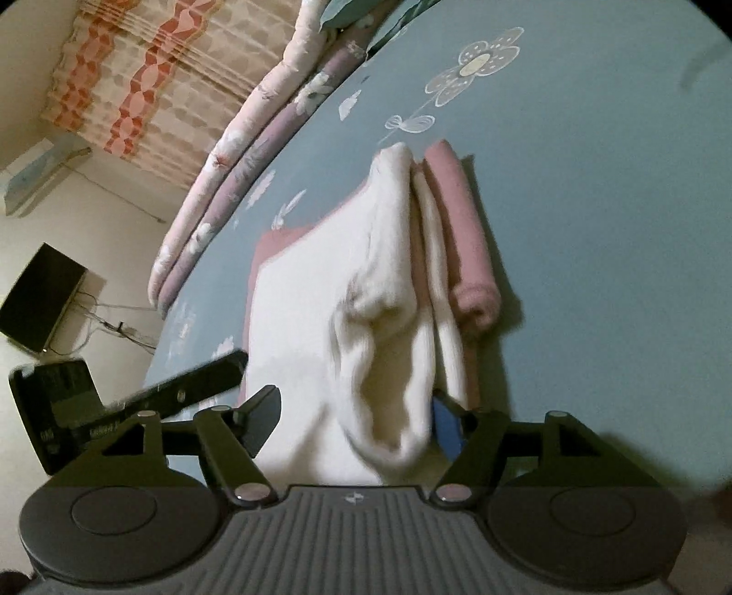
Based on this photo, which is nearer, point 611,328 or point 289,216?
point 611,328

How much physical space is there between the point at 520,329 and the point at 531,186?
9.6 centimetres

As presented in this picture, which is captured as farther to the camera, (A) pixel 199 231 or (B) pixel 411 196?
(A) pixel 199 231

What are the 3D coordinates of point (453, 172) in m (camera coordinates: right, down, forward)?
(0.067, -0.098, 0.213)

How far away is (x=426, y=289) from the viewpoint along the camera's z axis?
0.515 ft

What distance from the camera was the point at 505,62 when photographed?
25.4 cm

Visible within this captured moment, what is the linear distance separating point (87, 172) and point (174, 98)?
41.05 inches

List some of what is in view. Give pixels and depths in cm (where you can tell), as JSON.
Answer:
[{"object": "dark screen", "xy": [41, 298]}, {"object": "curtain", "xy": [137, 83], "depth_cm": 173.3}, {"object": "pink roll", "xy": [462, 229], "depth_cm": 18.7}]

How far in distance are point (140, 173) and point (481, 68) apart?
10.022 ft

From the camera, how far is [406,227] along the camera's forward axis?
17.0 centimetres

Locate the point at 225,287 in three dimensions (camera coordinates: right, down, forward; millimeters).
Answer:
(-278, -61, 693)

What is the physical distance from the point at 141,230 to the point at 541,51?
2.852m

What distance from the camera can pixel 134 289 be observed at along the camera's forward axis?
2.047 meters

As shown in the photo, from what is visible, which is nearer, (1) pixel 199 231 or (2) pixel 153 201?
(1) pixel 199 231

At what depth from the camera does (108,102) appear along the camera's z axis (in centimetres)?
178.2

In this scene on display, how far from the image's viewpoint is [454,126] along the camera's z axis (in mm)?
278

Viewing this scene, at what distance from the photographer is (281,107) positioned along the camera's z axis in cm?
93.5

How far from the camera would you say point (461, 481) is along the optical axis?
61 mm
